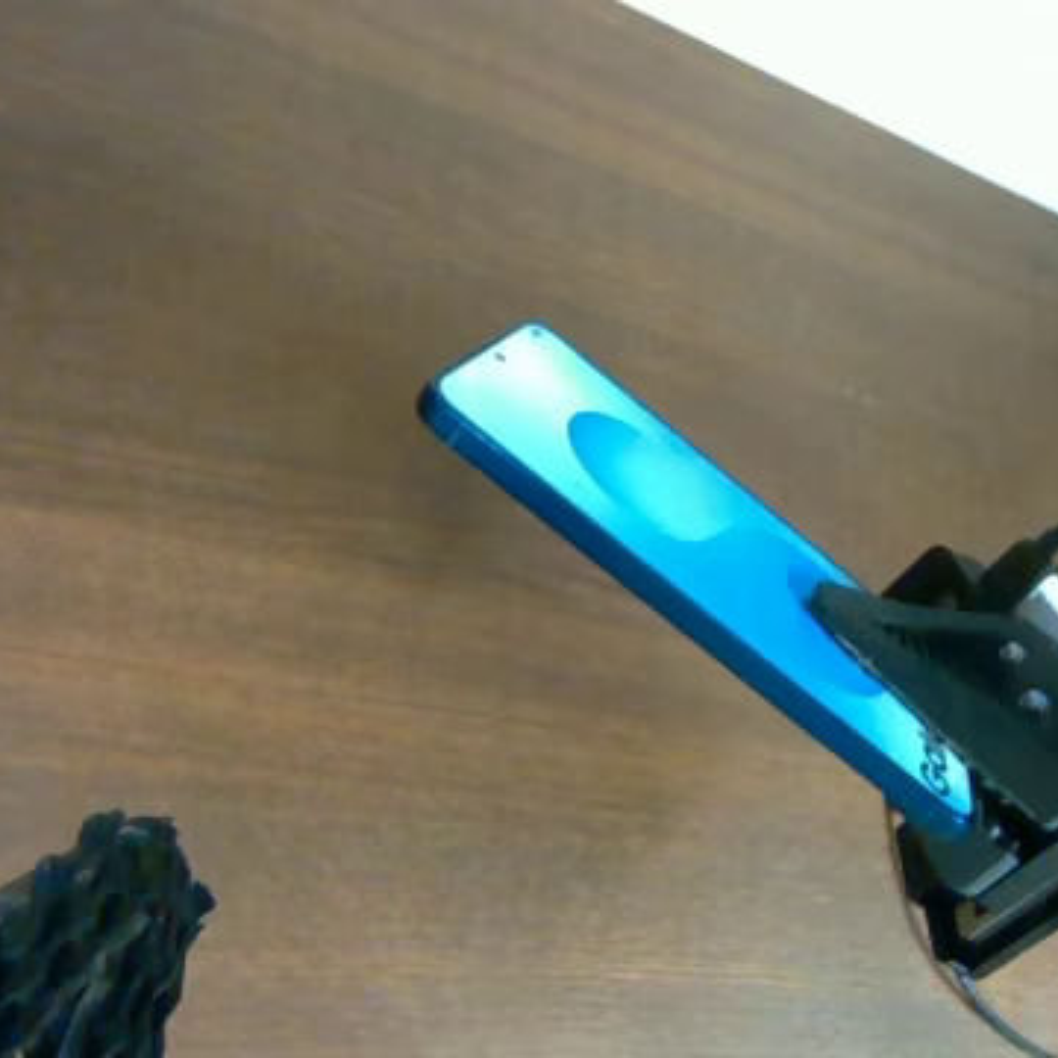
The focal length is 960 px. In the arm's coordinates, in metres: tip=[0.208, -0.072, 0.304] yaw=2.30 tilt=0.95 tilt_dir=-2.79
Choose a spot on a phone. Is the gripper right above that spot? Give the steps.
Phone: pixel (524, 407)
Going straight down, the gripper lands at: (248, 909)
Error right in the image ~ 0.018 m
Error up in the image ~ 0.106 m
Image right, in the arm's axes = (cos(yaw), sin(yaw)) = (cos(2.30), sin(2.30)) = (-0.666, 0.746)
Image up, in the arm's axes = (-sin(yaw), cos(yaw)) = (-0.746, -0.666)
Move = error right * image right + error up * image up = 0.018 * (-0.666, 0.746) + 0.106 * (-0.746, -0.666) = (-0.091, -0.057) m
New position = tip + move = (0.208, -0.072) + (-0.091, -0.057) = (0.117, -0.129) m
Length of the move = sqrt((-0.091)**2 + (-0.057)**2) = 0.107 m
Lined up (within 0.02 m)? 0.107 >= 0.02, so no
